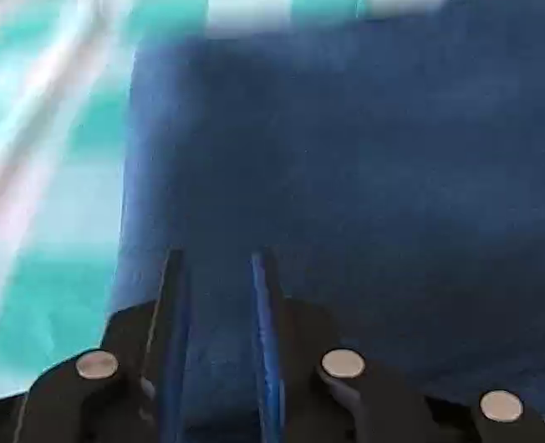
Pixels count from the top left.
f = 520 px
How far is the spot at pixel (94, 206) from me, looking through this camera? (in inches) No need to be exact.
8

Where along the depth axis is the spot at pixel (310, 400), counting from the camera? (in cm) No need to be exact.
8

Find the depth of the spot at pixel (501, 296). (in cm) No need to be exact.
13

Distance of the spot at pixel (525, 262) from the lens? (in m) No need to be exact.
0.14

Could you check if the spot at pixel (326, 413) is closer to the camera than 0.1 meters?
Yes.

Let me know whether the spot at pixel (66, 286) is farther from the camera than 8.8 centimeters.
Yes.

